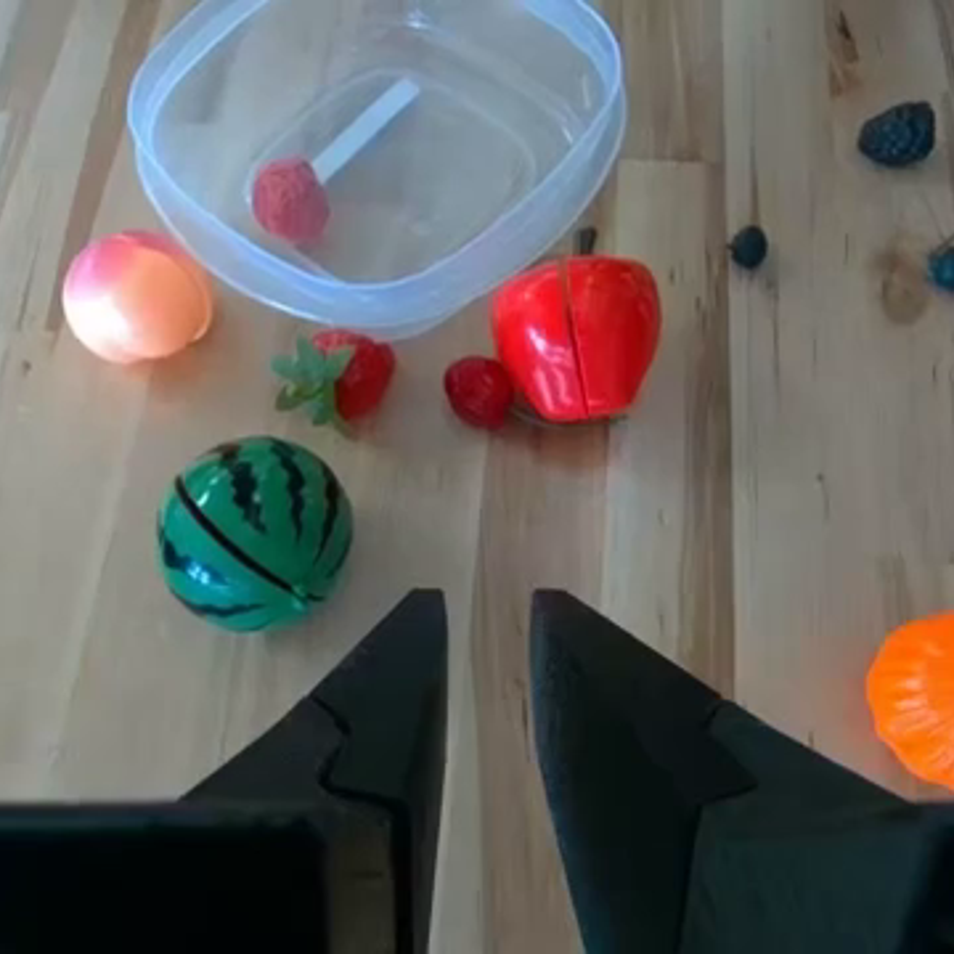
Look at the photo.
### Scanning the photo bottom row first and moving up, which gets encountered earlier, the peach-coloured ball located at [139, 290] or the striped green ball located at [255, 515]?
The striped green ball

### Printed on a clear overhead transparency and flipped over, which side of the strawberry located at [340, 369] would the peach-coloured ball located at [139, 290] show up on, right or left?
Right

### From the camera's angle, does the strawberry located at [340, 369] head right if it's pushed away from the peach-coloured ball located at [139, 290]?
Yes

